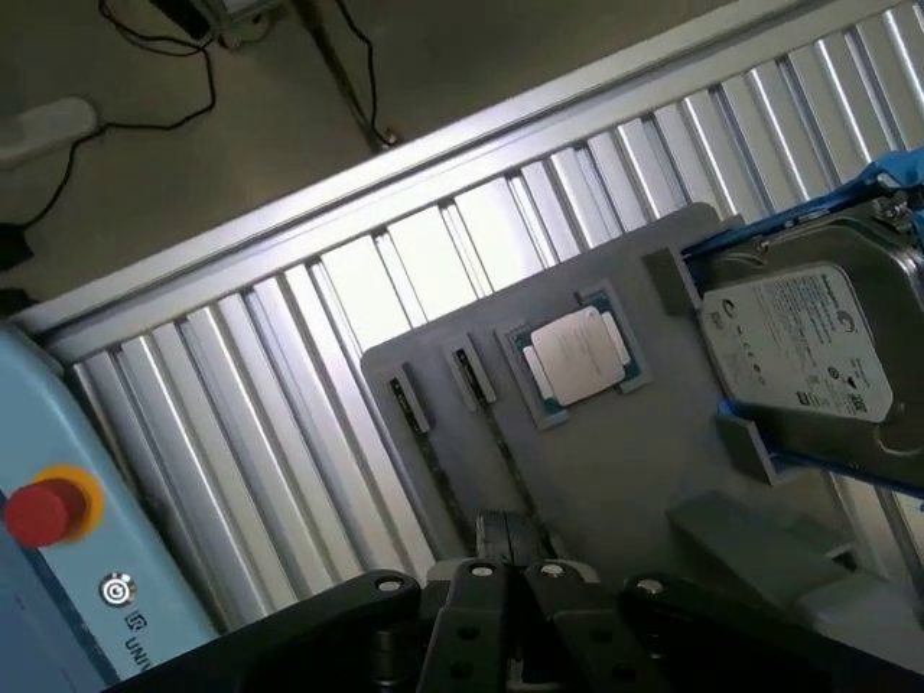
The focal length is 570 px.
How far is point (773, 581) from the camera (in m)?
0.200
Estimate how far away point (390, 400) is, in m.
0.302
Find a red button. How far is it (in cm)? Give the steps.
Location: (46, 511)
Edges: (36, 482), (55, 541)
Span in pixels = sqrt((55 - 36)^2 + (541 - 482)^2) = 62 px
True span: about 2.8 cm
Depth = focal length * true span / span in pixels = 570 * 2.8 / 62 = 25.7 cm
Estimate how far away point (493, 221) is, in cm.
30.9
